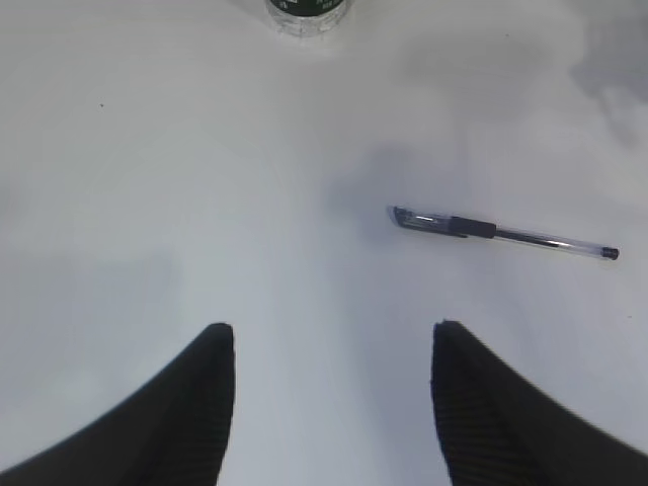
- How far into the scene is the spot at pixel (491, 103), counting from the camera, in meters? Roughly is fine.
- roughly 0.36 m
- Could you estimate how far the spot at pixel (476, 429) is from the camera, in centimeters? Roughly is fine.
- roughly 9 cm
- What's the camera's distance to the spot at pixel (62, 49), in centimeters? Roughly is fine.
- roughly 36 cm
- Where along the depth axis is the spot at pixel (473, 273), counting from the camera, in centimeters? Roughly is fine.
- roughly 33 cm
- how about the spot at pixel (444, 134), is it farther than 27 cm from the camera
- yes
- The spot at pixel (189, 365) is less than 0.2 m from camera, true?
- yes
